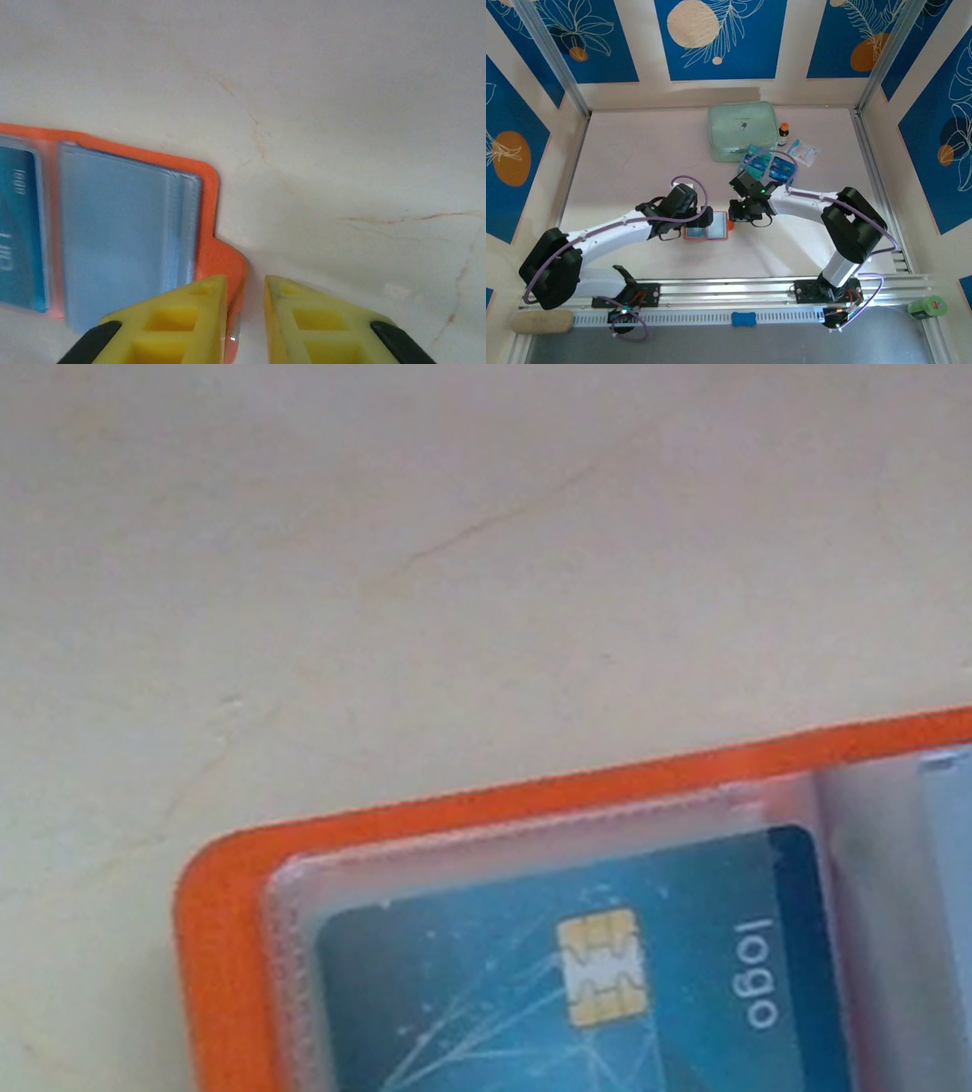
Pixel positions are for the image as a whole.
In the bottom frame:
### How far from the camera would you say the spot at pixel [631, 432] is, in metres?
0.150 metres

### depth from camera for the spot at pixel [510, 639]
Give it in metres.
0.148 metres

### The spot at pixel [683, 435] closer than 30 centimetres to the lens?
yes

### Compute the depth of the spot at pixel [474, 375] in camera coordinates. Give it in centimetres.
14.9 centimetres

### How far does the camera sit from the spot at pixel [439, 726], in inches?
5.8 inches

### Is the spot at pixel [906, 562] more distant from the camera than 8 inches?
no

